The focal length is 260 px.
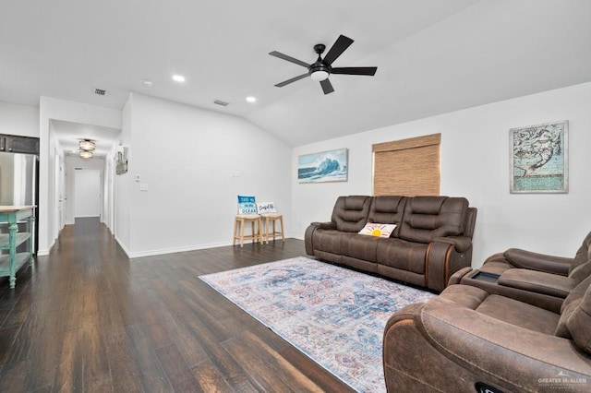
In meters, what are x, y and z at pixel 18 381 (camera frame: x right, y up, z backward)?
(-1.58, -1.05, -1.49)

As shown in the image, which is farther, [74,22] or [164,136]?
[164,136]

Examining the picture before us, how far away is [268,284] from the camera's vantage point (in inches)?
121

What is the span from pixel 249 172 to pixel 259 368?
464cm

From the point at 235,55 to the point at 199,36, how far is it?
0.51 metres

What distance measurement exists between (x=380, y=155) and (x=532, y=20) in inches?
103

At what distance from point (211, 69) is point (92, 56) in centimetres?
141

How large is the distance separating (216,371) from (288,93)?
412 centimetres

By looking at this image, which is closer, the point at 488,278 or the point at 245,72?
the point at 488,278

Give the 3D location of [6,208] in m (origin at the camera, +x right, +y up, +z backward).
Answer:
(-3.12, -0.13, -2.82)

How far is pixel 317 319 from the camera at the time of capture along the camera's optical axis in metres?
2.23

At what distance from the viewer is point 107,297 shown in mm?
2697

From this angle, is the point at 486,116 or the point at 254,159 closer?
the point at 486,116

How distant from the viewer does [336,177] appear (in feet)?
18.2

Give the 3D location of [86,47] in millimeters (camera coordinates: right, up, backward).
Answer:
(-2444, 1742, -3061)

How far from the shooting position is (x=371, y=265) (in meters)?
3.45

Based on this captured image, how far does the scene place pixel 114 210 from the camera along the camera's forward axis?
21.4 ft

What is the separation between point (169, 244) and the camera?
4.73m

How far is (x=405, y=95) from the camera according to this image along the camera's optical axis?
383 cm

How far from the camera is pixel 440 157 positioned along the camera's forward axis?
13.1 feet

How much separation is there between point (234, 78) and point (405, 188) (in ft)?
10.7

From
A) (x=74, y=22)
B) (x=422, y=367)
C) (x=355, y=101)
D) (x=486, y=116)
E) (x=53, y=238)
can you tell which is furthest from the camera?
(x=53, y=238)

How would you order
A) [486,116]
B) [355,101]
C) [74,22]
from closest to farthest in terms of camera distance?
[74,22] < [486,116] < [355,101]
